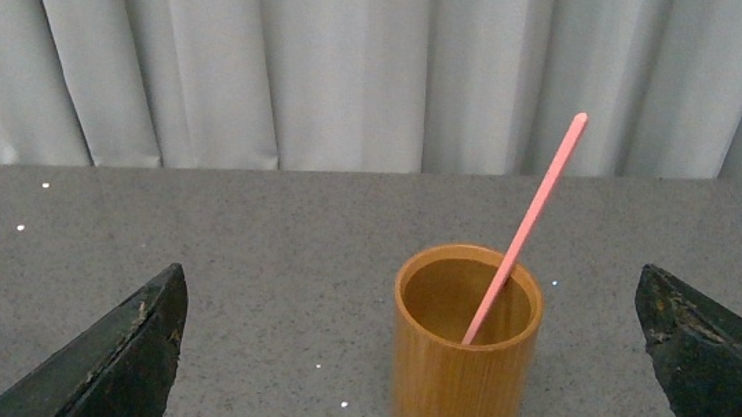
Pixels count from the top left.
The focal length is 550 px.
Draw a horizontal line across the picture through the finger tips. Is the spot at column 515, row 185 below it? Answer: No.
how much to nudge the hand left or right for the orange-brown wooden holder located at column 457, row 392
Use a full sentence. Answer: The left/right displacement of the orange-brown wooden holder relative to the tool tip is 47 mm to the right.
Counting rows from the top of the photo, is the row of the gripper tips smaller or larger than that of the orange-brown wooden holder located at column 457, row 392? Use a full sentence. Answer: The row number is smaller for the gripper tips.
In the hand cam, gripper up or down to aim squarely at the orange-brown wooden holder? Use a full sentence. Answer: Per the wrist feed, pointing the jaws at the orange-brown wooden holder needs a move down.
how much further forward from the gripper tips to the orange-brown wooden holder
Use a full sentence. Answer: Looking down the gripper's axis, the fingertips are behind the orange-brown wooden holder by 116 mm.
